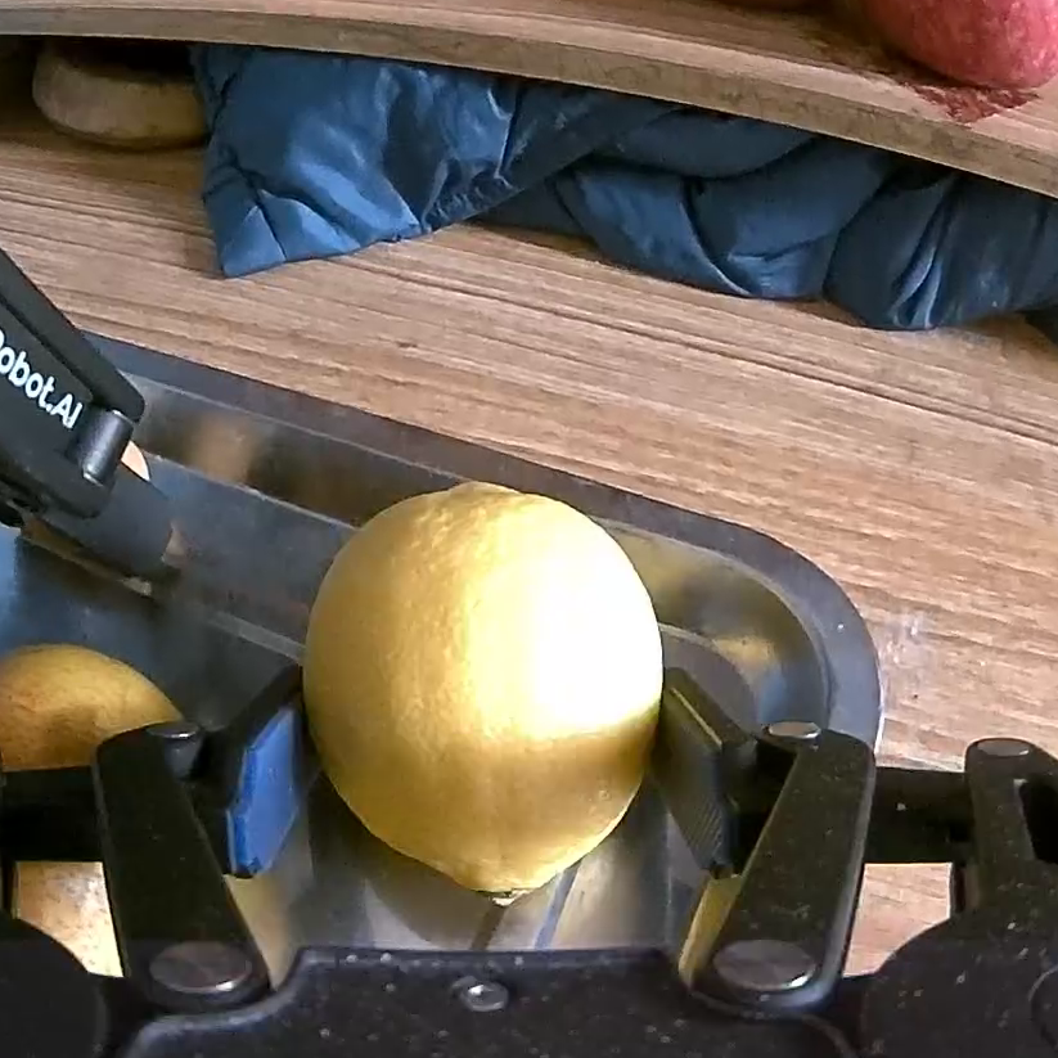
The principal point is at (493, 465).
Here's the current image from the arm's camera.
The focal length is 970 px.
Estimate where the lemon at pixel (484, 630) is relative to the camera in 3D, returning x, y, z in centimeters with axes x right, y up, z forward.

(0.0, -2.1, 11.7)

